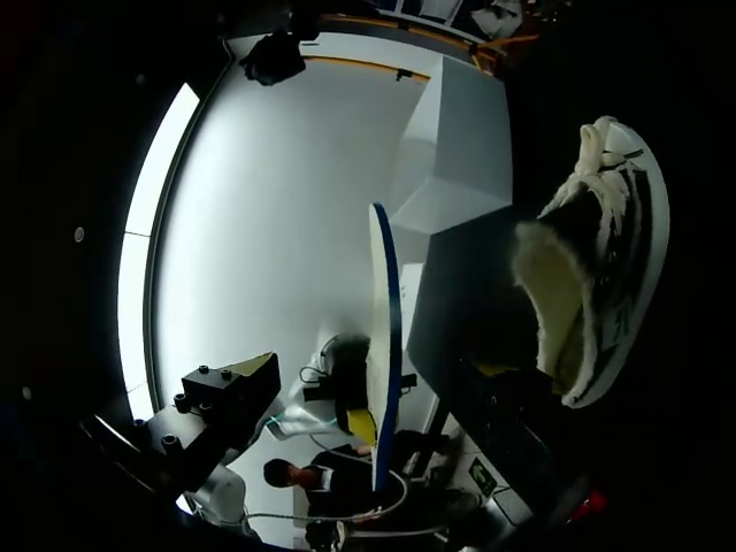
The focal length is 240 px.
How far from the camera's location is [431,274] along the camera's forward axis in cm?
64.6

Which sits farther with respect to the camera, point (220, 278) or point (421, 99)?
point (220, 278)

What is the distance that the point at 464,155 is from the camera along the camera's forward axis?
1.028 feet

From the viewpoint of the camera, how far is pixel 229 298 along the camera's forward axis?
1.44m

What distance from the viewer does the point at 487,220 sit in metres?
0.40

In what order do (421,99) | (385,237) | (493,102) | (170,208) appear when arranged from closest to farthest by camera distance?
(385,237), (493,102), (421,99), (170,208)

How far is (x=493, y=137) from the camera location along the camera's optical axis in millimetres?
320

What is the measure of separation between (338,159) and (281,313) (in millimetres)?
1083

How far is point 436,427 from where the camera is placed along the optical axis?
165.2 centimetres

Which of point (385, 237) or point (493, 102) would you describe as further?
point (493, 102)

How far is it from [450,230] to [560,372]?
44.0 cm

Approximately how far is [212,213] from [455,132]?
1.67 meters

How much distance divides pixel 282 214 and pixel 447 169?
53.78 inches

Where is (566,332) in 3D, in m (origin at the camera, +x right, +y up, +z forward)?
(0.181, -0.055, 0.165)

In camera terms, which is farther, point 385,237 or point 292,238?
point 292,238

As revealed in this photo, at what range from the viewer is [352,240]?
154.0 centimetres

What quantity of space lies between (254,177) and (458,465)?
97.53 inches

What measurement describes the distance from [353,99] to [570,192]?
1.82m

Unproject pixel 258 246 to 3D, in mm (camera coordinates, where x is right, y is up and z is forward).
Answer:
(-726, 173, 1462)

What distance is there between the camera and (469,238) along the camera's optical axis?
459 millimetres

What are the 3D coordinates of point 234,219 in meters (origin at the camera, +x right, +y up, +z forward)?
(-0.917, 0.366, 1.436)

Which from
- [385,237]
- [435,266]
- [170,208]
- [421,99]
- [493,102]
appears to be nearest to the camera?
[385,237]

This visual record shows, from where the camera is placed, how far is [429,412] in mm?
1683
